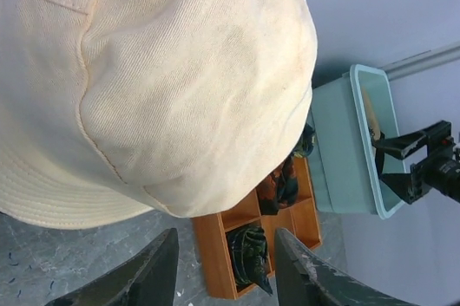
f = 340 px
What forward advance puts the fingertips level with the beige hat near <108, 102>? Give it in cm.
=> about 3.0 centimetres
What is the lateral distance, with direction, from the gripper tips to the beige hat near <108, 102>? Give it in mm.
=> left 45 millimetres
